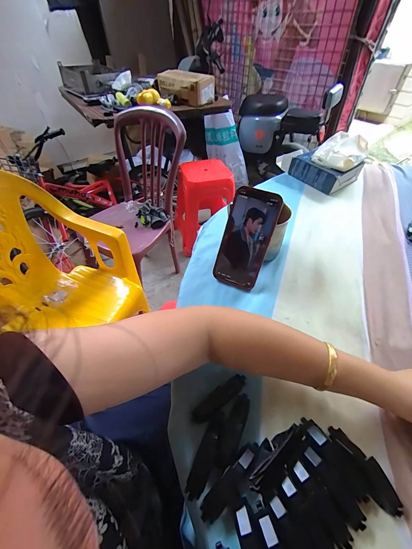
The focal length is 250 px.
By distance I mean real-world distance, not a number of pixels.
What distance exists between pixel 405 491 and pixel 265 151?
7.913 feet

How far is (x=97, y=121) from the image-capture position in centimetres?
140.3

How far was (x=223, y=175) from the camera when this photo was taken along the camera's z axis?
144.9 cm

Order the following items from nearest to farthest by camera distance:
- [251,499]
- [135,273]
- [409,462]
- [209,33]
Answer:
[251,499] < [409,462] < [135,273] < [209,33]

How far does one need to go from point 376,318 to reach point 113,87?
198.3cm

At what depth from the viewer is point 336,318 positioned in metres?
0.385

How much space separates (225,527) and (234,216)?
379 millimetres

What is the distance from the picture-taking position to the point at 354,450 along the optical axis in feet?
0.851

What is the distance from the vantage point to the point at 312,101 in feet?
7.424

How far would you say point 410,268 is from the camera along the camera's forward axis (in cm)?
47.6

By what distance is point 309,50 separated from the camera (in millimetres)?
2037

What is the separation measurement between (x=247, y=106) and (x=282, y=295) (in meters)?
2.295

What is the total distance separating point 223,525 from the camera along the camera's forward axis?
0.232 meters

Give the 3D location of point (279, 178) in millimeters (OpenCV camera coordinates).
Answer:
(213, -277, 711)

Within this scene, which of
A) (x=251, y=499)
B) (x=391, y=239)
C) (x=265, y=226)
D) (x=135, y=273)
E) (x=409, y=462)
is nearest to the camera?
(x=251, y=499)

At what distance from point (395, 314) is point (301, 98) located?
2634 millimetres

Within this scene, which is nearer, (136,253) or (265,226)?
(265,226)

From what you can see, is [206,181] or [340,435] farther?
[206,181]

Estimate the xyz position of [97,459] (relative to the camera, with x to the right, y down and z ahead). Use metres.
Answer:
(-0.095, 0.162, 0.216)

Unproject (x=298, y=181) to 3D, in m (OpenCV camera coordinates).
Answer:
(0.262, -0.263, 0.695)

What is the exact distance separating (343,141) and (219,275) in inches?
21.52

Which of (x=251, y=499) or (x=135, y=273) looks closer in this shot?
(x=251, y=499)

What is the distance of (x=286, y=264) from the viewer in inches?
18.08
